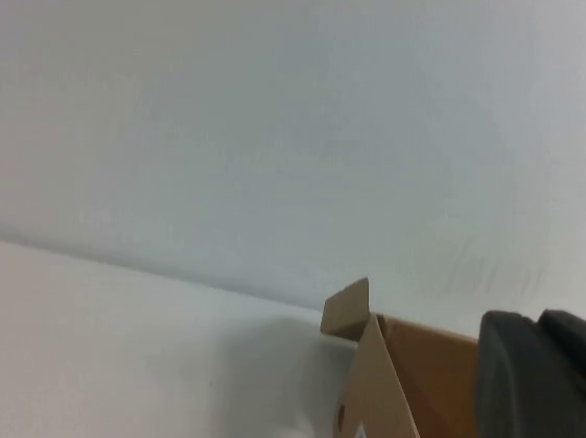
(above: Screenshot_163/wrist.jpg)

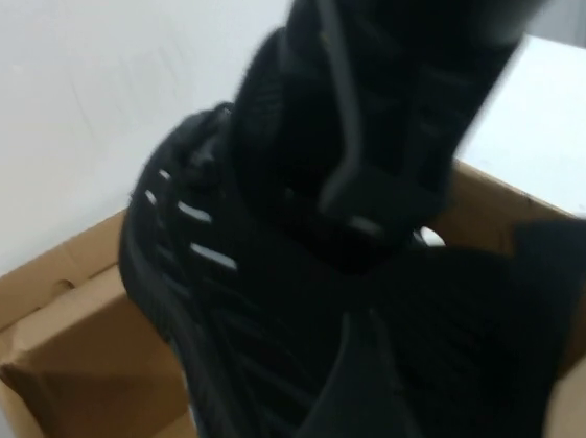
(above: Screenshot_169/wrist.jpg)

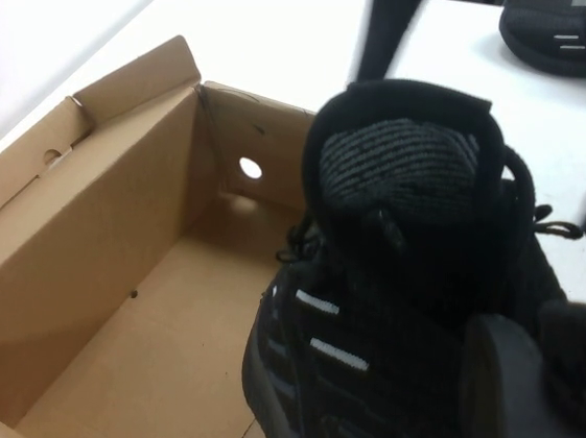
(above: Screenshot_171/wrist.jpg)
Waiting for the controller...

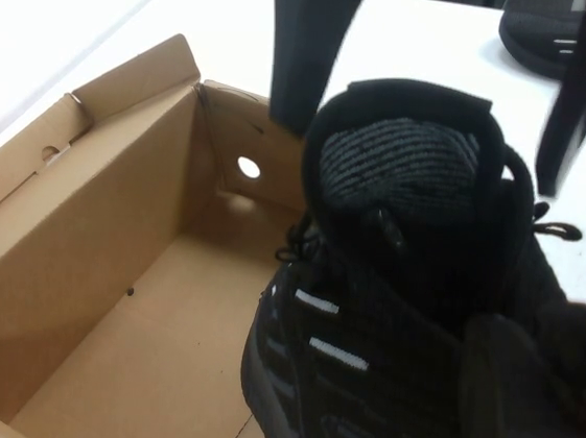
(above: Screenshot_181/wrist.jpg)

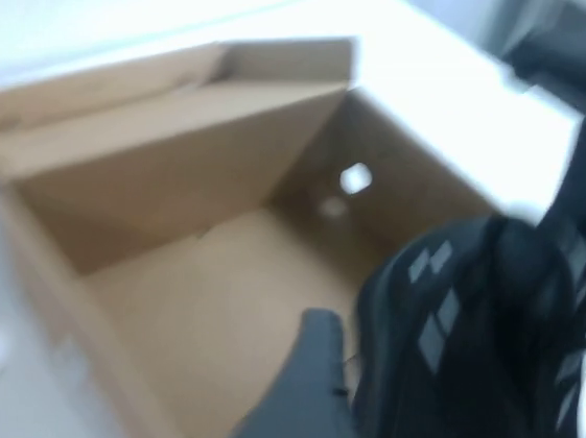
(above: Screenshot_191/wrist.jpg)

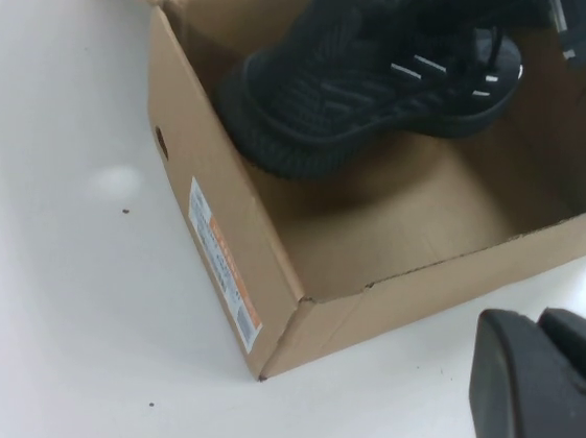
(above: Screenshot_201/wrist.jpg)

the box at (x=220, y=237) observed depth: 15.2 in
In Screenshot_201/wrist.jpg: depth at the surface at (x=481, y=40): 15.9 in
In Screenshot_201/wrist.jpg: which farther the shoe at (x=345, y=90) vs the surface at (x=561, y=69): the surface at (x=561, y=69)
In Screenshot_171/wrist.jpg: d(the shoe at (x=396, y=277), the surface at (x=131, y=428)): 15.0 in
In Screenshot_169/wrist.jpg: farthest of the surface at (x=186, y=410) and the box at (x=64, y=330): the surface at (x=186, y=410)
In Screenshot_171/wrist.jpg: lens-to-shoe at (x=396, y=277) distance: 5.9 in
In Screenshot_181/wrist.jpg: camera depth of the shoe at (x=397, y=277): 6.4 in
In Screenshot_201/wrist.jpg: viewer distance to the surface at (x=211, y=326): 16.5 in
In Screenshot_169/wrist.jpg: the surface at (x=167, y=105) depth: 26.4 in
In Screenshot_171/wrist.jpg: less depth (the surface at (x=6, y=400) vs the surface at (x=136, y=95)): the surface at (x=6, y=400)
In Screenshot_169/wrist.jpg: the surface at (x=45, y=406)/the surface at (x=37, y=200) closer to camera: the surface at (x=45, y=406)
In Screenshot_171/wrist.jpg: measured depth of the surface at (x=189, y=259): 22.7 in
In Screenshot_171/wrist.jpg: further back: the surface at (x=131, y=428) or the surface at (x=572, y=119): the surface at (x=572, y=119)
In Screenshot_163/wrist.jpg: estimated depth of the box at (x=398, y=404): 18.1 in
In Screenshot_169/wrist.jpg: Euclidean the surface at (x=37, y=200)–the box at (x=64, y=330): 10.7 in
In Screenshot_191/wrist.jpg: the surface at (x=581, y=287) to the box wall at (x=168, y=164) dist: 12.9 in
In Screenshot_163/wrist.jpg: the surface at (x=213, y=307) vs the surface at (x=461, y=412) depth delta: 6.3 in
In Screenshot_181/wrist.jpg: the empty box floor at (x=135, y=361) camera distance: 19.9 in
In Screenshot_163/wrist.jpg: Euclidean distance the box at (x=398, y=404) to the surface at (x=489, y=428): 15.6 in
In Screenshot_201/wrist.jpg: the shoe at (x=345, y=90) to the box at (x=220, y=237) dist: 4.6 in
